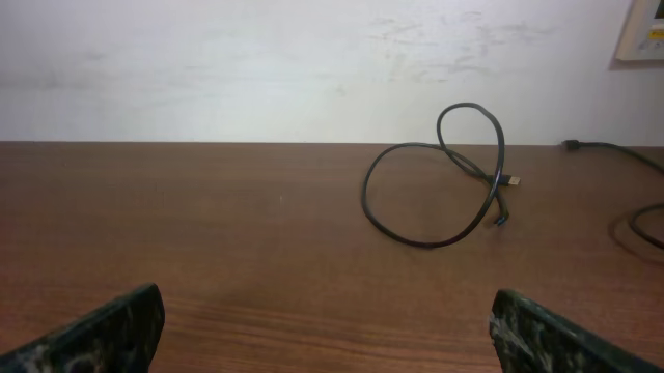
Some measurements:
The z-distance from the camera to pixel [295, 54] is 22.3 inches.
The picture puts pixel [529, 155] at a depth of 21.7 inches.
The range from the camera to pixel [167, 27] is 22.6 inches.
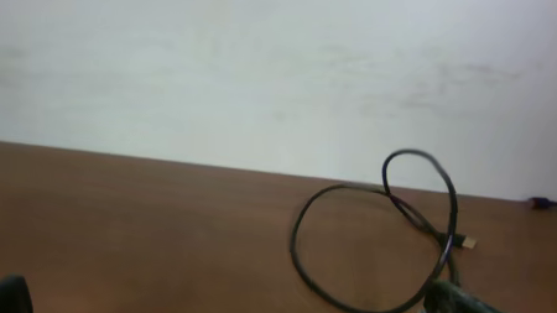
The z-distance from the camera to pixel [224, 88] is 24.5 inches.
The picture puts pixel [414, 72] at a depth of 22.9 inches.
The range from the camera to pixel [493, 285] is 18.0 inches.
